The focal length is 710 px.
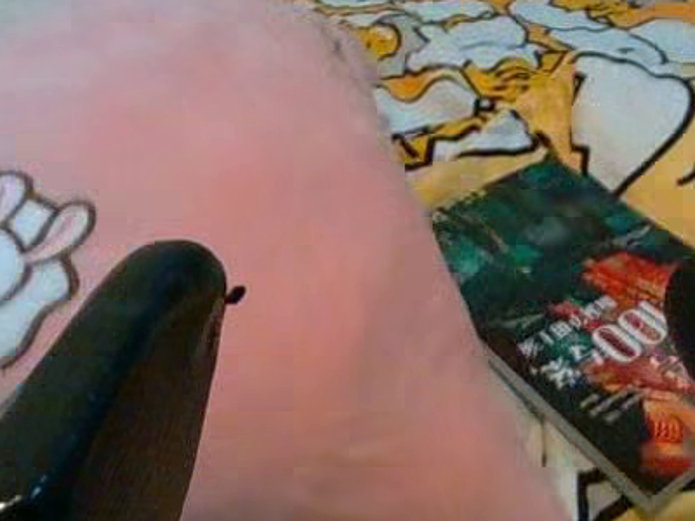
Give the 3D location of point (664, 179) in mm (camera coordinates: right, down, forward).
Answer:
(192, -49, 413)

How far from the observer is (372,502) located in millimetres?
201

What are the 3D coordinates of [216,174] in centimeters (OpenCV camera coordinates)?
(-4.5, -3.0, 24.6)

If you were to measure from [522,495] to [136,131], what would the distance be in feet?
0.591

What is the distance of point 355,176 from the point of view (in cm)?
26.6

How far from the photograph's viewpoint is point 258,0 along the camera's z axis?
1.259 ft

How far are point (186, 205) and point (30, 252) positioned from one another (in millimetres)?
47

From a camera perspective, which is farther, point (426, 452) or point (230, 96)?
point (230, 96)

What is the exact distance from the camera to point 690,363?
9.9cm

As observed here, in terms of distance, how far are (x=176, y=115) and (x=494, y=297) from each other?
0.612ft

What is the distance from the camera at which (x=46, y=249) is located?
0.217 meters

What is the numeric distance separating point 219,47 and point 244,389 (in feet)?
0.577

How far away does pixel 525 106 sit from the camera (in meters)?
0.507

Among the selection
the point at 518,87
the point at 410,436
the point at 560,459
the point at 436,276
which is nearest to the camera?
the point at 410,436

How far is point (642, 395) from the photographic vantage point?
31.3cm

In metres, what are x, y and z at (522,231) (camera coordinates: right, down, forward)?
(0.101, -0.016, 0.404)

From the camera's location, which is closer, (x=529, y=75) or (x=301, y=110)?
(x=301, y=110)

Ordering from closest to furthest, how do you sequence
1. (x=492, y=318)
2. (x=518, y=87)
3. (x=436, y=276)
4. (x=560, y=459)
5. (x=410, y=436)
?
(x=410, y=436)
(x=436, y=276)
(x=560, y=459)
(x=492, y=318)
(x=518, y=87)

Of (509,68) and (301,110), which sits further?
(509,68)

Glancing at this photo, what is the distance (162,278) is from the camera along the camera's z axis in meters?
0.087

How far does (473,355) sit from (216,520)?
3.92 inches

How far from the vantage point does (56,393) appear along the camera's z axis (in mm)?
66

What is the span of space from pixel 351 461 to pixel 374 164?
124mm
